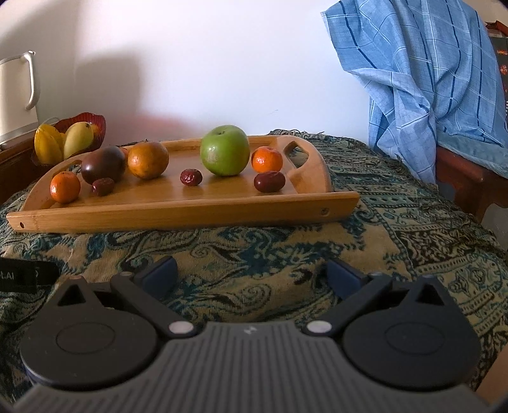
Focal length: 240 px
Operator: If we want the dark purple fruit at pixel 270,181 and the brownish orange at pixel 66,185 less likely to touch, which way should the dark purple fruit at pixel 270,181 be nudged sideways in the picture, right or left?
Robot: right
Operator: Quick one: tapping the brownish orange at pixel 66,185 to move it farther from the green apple. right or left side, as seen in the image?
Robot: right
